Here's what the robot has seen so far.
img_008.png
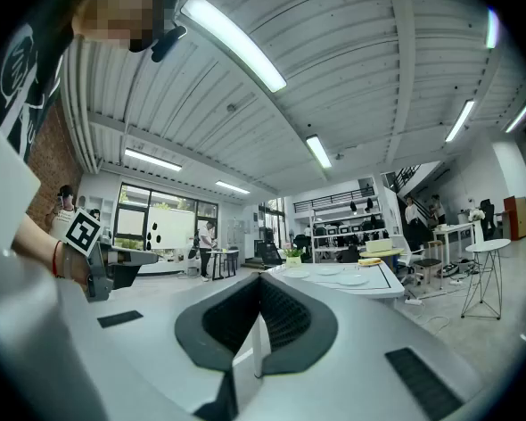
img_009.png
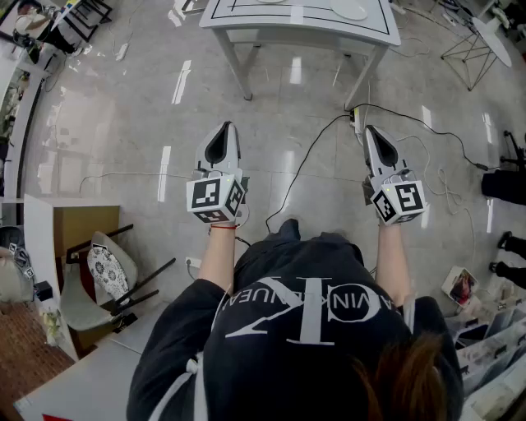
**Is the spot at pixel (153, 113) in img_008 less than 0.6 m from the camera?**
nope

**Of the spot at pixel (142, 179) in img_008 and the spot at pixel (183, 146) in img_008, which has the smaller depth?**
the spot at pixel (183, 146) in img_008

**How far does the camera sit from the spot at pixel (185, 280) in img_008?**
about 3.03 m

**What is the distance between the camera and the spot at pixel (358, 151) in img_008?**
about 2.73 m

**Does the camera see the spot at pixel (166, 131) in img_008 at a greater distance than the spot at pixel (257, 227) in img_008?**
nope

